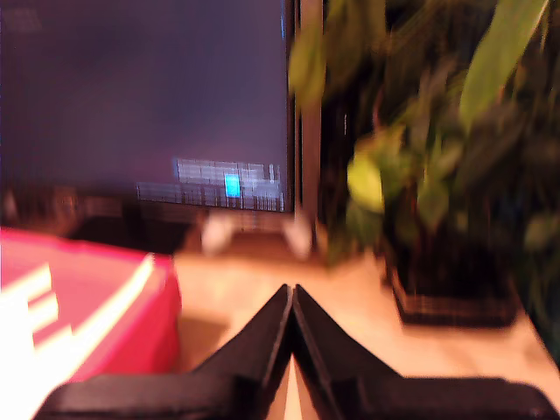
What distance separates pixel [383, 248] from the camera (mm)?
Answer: Depth: 450mm.
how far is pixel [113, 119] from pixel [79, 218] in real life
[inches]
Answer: The distance is about 12.2in.
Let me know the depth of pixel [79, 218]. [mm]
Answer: Pixel [79, 218] sits about 664mm away.
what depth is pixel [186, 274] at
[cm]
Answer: 53.6cm, roughly.
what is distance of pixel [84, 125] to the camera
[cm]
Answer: Maybe 43.3cm.
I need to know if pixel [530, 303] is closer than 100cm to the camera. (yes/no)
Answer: yes
